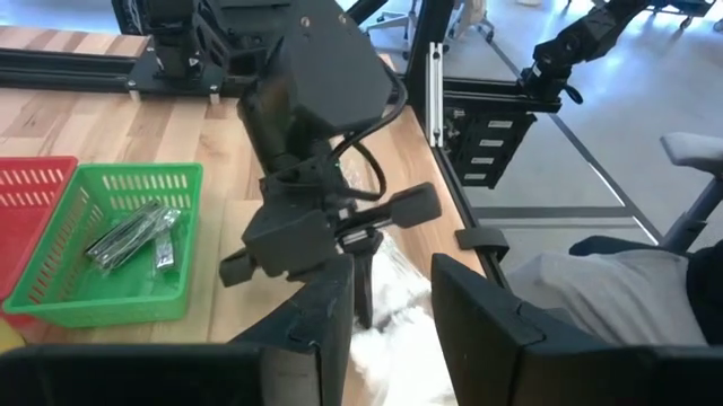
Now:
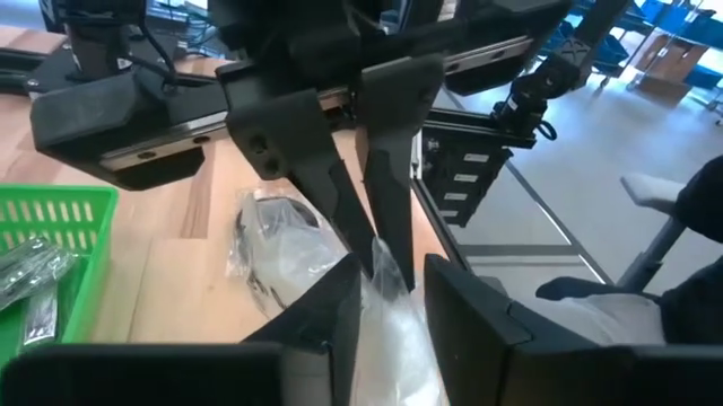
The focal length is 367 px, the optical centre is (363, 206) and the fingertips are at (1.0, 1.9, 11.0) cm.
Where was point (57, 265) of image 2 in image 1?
[169, 217]
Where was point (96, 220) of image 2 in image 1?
[189, 187]
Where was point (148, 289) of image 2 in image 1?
[226, 235]
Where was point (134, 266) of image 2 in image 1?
[216, 219]
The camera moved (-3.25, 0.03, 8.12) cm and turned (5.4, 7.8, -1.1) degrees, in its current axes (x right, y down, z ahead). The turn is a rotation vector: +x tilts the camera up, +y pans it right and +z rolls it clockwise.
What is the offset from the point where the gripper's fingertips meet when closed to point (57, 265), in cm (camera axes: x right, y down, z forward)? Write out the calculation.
In image 1: (169, 217)
Lens distortion: small
With the camera's turn undone = (169, 217) rotated by (-5.4, -7.8, 1.1) degrees = (97, 250)
Parallax in x = 97 - 57 = 40 px
Pixels from centre = 97 - 363 = -266 px
Depth = (focal length * move right - pixels from centre * move ahead) / parallax = (367 * (-3.25) - (-266) * 8.12) / 40 = (-1192.75 - (-2159.92)) / 40 = 967.17 / 40 = 24.2 cm
Right of the camera: about -20.5 cm
Down from the camera: about 4.0 cm
From the fingertips = (right, down, depth) - fingertips = (-20.5, 4.0, 24.2) - (1.0, 1.9, 11.0) = (-21.5, 2.1, 13.2) cm
Between the fingers? no
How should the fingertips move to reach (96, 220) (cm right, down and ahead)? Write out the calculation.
In image 1: (189, 187)
Lens distortion: small, but the parallax is too slight for a reliable depth
Depth by eye: about 25.9 cm
Right of the camera: about -19.1 cm
Down from the camera: about 1.0 cm
From the fingertips = (right, down, depth) - fingertips = (-19.1, 1.0, 25.9) - (1.0, 1.9, 11.0) = (-20.1, -0.9, 14.9) cm
Between the fingers? no
